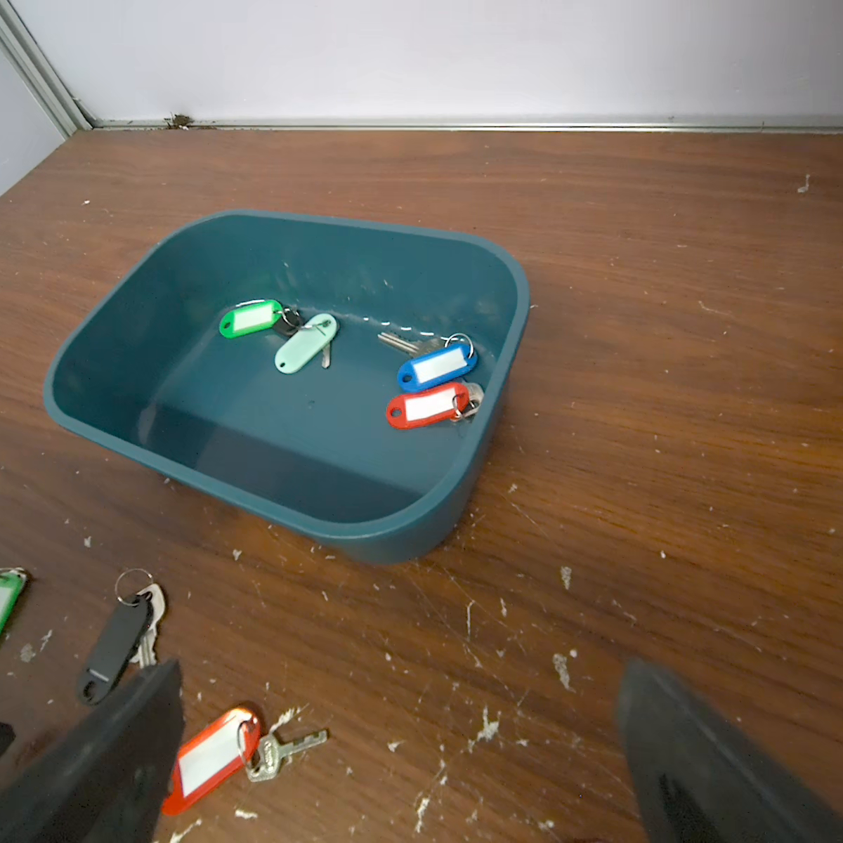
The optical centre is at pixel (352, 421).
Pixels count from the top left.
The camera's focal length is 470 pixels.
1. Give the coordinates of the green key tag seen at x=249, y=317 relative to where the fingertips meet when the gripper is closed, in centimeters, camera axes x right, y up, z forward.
(-9.5, 12.3, 25.4)
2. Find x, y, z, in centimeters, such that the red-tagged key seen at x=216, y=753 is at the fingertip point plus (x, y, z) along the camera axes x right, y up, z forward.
(-7.0, -8.2, 10.8)
